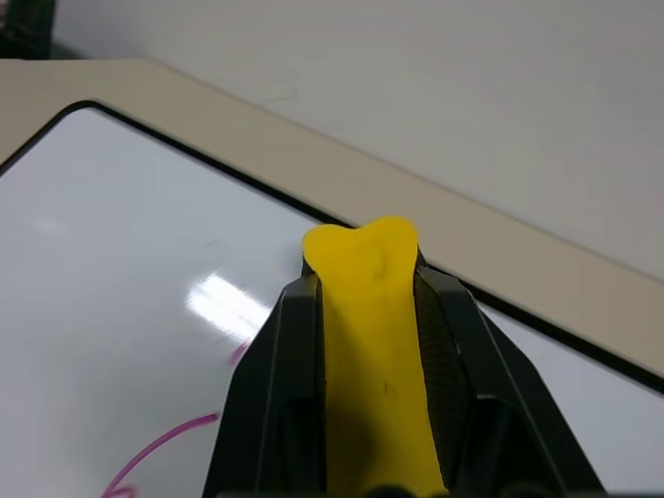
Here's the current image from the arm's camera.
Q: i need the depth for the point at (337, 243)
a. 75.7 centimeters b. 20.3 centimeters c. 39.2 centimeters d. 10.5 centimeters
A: d. 10.5 centimeters
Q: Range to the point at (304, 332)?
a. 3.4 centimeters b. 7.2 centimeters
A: b. 7.2 centimeters
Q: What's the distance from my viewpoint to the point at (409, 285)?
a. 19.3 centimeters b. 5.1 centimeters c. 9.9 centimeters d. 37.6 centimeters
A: c. 9.9 centimeters
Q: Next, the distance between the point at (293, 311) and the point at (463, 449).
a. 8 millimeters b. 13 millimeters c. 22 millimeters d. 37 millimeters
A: d. 37 millimeters
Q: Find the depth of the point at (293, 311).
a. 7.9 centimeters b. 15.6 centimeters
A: a. 7.9 centimeters
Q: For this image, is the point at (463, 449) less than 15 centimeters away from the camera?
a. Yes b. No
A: a. Yes
